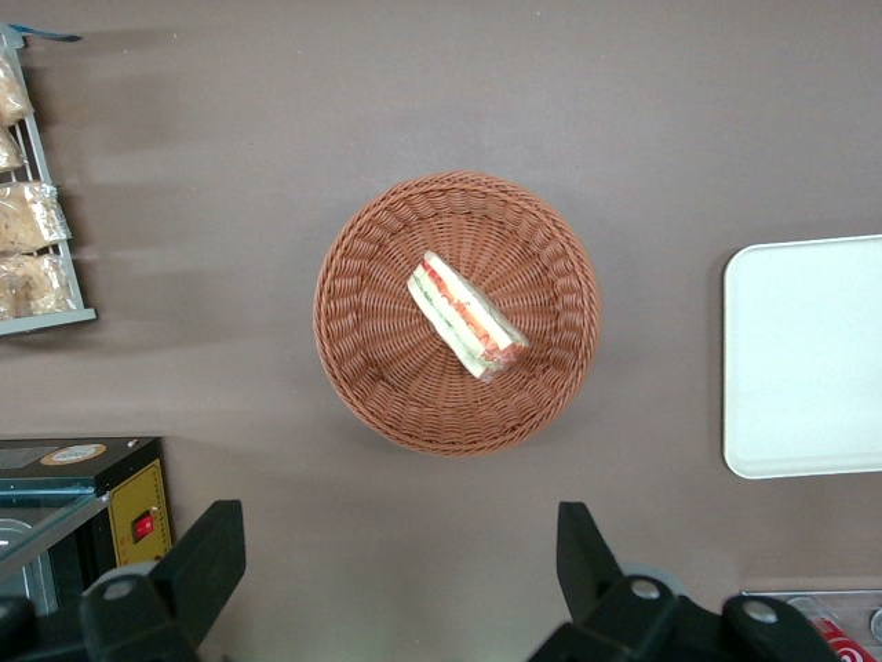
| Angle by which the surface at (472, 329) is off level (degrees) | 35 |
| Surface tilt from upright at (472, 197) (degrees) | 28 |
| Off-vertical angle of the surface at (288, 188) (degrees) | 90 |
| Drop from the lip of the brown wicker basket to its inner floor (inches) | 1.9 |
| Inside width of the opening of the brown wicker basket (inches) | 10.8 |
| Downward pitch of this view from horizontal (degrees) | 81 |
